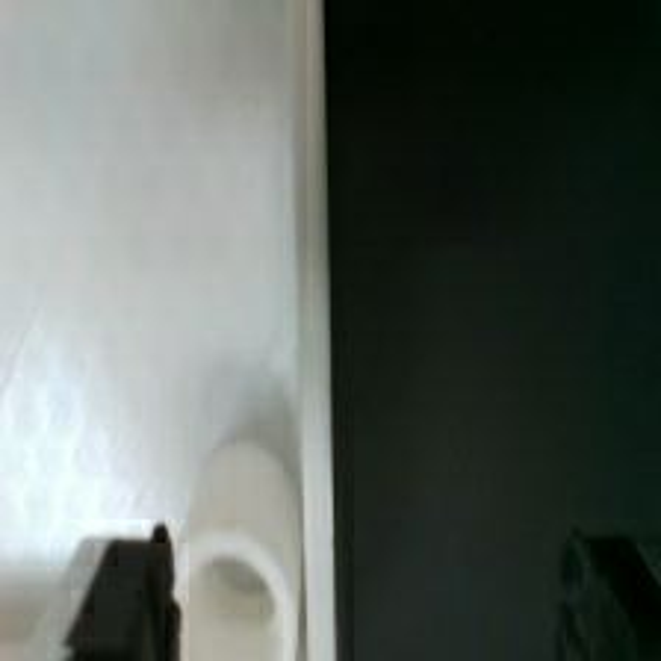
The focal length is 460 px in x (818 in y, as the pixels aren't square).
Query: So how far away from us is pixel (270, 514) in this picture? I need it in cm. Number only.
Result: 12.2
Query: How far away does pixel (497, 432) sit from the point where this was shot? I need it in cm. Number only.
Result: 14.1
Query: distance camera pixel (107, 39)
I need it in cm. Number only.
Result: 11.7
Query: What is the distance between pixel (107, 39) and pixel (497, 432), measured point to point? I need it in cm. Number only.
Result: 12.3
Query: the depth at pixel (107, 225)? I need it in cm. Number only.
Result: 12.6
Query: Can you tell me which is farther away, pixel (54, 178) or pixel (618, 630)?
Result: pixel (54, 178)
Query: depth of pixel (435, 426)
I need it in cm. Number only.
Result: 14.1
Query: Next, the distance between pixel (54, 178) and pixel (270, 514). I need it in cm. Number only.
Result: 7.6
